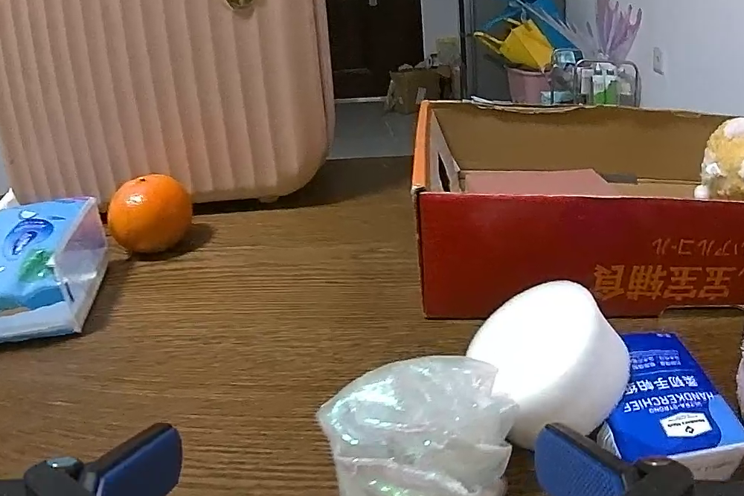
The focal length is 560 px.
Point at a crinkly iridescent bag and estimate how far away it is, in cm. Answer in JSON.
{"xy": [419, 464], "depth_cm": 14.5}
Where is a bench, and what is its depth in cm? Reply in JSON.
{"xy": [252, 315], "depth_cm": 30.7}
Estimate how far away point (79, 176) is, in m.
0.431
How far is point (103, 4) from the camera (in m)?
0.356
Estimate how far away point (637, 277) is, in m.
0.258
